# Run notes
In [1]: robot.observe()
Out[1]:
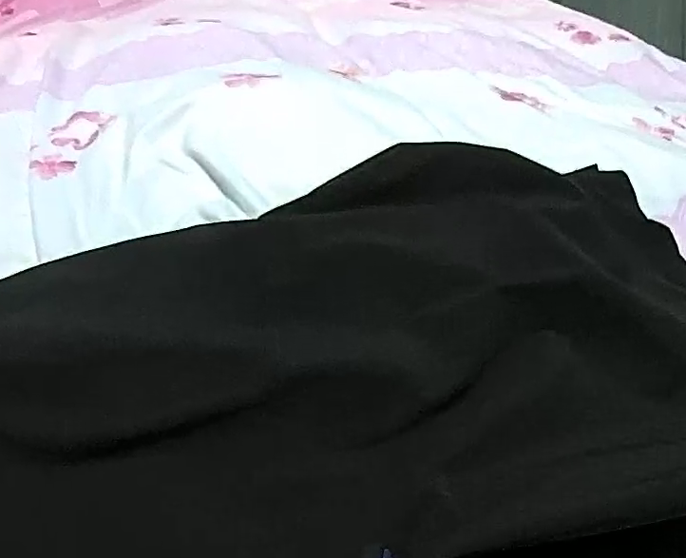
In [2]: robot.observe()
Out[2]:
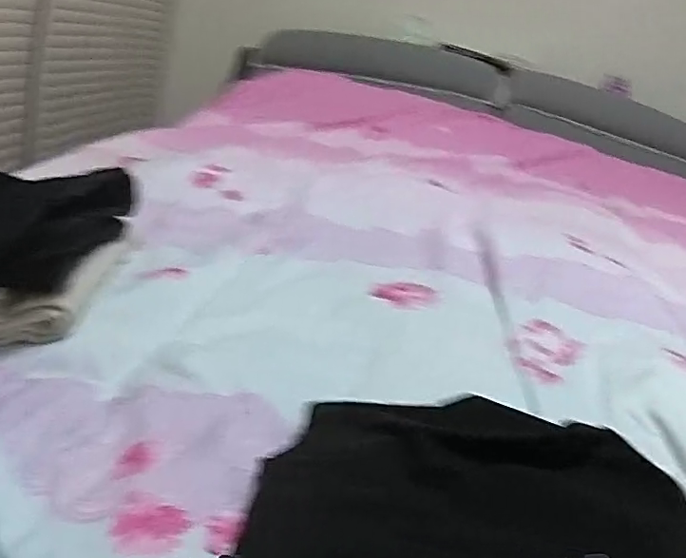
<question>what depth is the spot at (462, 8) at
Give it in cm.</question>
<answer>216.4</answer>
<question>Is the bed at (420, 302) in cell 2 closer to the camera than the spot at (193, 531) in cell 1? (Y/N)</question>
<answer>N.</answer>
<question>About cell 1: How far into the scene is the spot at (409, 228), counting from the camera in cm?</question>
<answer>26.0</answer>
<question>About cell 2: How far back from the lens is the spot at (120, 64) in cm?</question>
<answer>201.8</answer>
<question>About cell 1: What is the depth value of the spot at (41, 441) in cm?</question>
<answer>18.2</answer>
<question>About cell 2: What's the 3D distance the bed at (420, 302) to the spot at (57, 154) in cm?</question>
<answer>165.6</answer>
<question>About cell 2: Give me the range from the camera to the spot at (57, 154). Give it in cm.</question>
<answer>175.8</answer>
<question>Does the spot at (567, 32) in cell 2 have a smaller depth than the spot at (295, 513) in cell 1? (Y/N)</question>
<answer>N.</answer>
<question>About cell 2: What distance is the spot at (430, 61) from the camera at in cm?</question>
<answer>203.5</answer>
